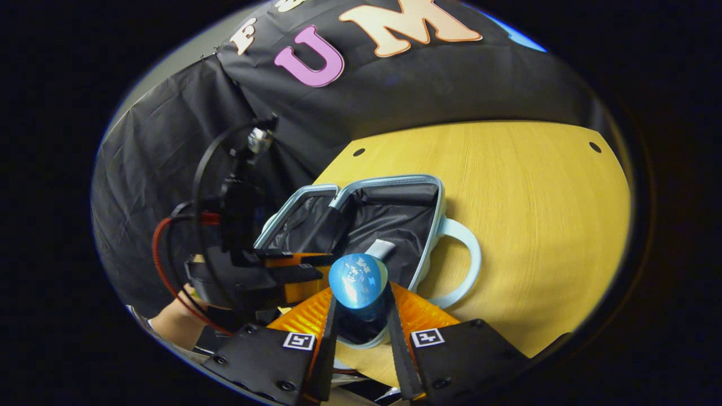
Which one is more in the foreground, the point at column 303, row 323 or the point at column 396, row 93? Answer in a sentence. Between the point at column 303, row 323 and the point at column 396, row 93, the one closer to the camera is the point at column 303, row 323.
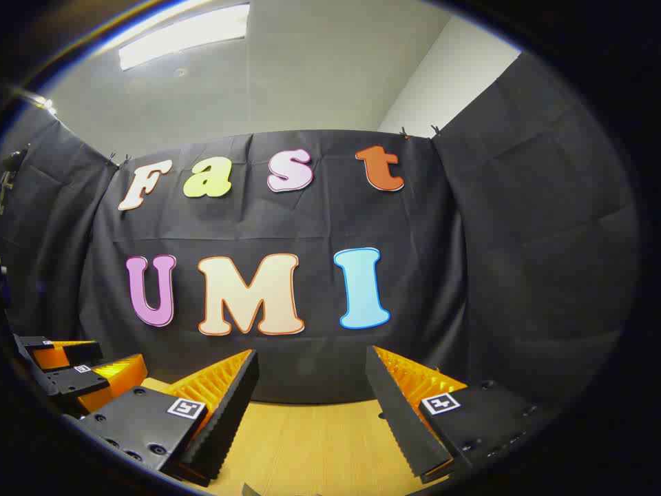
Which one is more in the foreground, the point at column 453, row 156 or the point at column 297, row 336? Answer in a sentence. Between the point at column 453, row 156 and the point at column 297, row 336, the one closer to the camera is the point at column 297, row 336.
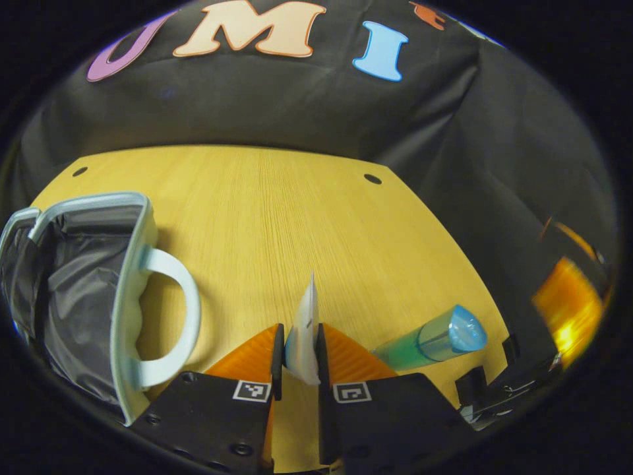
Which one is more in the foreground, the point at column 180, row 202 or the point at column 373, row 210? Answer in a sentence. Between the point at column 180, row 202 and the point at column 373, row 210, the one closer to the camera is the point at column 180, row 202.
